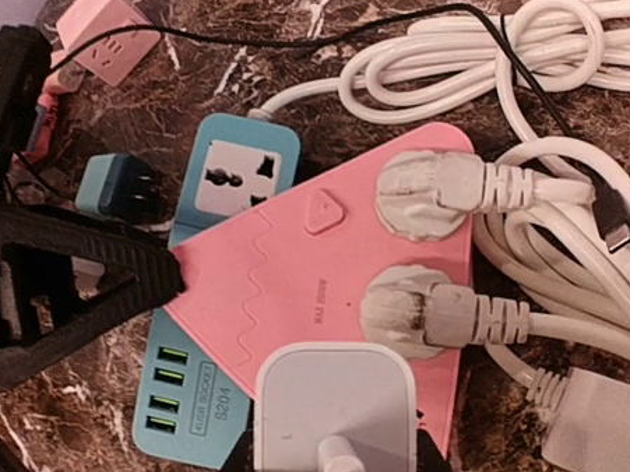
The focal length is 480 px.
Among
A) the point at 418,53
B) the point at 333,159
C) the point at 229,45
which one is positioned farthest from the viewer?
the point at 229,45

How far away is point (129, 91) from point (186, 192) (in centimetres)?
17.9

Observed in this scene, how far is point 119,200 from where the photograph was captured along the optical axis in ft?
0.92

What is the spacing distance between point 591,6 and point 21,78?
0.25 meters

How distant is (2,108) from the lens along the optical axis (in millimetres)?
167

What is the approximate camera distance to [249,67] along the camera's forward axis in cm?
29.4

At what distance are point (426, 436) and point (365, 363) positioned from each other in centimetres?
2.5

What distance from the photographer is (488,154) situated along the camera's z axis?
0.681ft

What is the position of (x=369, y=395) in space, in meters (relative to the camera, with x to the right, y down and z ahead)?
(0.009, 0.027, 0.077)

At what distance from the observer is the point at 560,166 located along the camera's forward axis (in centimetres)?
15.2

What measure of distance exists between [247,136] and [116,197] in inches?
4.20

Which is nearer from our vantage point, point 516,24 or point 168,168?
point 516,24

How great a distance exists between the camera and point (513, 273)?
6.25 inches

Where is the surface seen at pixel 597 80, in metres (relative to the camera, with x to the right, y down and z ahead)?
(0.127, -0.069, 0.181)

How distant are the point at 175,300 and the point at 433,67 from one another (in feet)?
0.49

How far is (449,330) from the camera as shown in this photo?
0.15 metres

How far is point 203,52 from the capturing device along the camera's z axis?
1.053 ft

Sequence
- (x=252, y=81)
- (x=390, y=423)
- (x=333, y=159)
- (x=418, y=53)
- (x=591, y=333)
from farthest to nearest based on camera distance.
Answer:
(x=252, y=81), (x=333, y=159), (x=418, y=53), (x=591, y=333), (x=390, y=423)

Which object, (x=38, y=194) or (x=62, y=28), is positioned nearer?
(x=62, y=28)

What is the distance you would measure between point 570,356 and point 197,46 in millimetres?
311

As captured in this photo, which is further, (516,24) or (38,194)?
(38,194)

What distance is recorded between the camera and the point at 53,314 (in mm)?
210

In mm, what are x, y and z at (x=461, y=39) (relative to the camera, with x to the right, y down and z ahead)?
(64, -85, 190)
